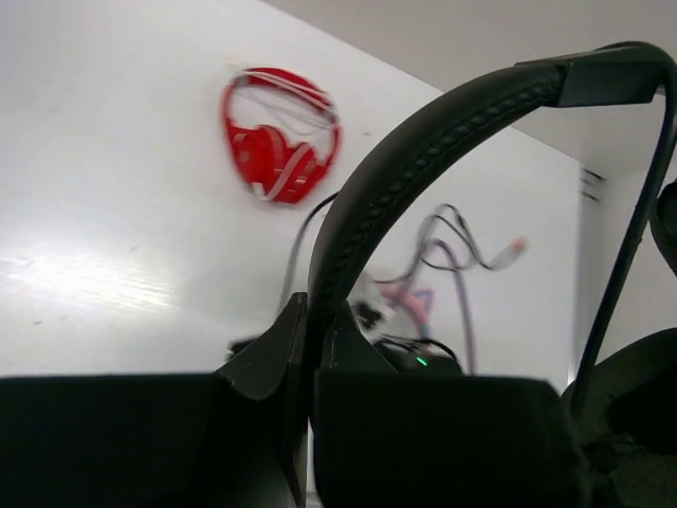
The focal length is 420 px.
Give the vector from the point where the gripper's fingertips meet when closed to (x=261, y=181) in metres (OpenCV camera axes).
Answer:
(-0.094, -0.117, 0.395)

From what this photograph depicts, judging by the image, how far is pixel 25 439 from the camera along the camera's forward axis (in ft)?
0.10

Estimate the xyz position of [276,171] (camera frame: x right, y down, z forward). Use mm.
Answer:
(-81, -112, 541)

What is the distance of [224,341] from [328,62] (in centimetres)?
46.9

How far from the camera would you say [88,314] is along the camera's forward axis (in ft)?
1.62

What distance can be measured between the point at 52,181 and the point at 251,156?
239 mm

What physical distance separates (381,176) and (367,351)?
0.142 feet

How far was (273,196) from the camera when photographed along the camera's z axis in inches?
21.69

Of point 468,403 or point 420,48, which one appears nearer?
point 468,403

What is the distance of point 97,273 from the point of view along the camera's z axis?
50.3 centimetres

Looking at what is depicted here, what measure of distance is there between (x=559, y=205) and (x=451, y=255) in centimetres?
31.6

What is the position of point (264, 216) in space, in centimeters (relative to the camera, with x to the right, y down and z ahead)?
(-10.6, -6.0, 60.0)

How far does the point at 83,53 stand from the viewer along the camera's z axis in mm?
528

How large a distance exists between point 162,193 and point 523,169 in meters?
0.68

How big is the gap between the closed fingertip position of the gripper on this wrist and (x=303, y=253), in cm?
46.9

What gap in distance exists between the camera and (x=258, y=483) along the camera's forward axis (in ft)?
0.20

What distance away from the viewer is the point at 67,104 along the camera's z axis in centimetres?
51.3

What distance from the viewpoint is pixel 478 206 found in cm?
77.2

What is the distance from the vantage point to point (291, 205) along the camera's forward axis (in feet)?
2.03

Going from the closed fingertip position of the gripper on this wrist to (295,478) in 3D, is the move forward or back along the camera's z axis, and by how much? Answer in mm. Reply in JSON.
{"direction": "back", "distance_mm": 64}

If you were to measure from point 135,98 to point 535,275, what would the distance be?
0.75 meters

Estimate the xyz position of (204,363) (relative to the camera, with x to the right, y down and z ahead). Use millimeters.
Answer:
(-174, 138, 540)

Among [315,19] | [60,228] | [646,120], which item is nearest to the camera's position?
[60,228]

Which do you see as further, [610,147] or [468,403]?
[610,147]

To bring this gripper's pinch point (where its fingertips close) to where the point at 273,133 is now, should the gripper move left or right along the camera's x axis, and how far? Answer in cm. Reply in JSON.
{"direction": "left", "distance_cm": 7.9}

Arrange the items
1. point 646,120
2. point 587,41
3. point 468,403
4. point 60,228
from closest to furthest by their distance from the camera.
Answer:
1. point 468,403
2. point 60,228
3. point 587,41
4. point 646,120

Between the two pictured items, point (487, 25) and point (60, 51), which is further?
point (487, 25)
